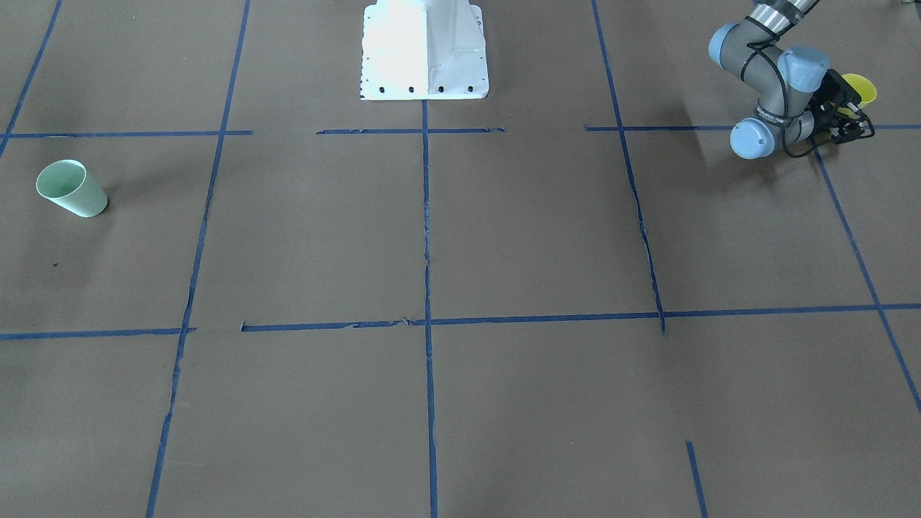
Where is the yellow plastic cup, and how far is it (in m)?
(868, 91), 0.999 m
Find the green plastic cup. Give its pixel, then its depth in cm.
(67, 183), 86.9 cm
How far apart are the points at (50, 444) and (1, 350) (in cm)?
17.9
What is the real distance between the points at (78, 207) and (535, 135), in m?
0.83
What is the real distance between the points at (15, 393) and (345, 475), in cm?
51.8
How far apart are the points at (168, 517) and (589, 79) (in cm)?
108.5
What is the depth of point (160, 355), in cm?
79.2
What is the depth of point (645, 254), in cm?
90.8
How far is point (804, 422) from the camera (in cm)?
79.2
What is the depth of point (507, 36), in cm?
111.5
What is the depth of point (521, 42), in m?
1.11
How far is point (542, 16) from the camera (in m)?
1.14
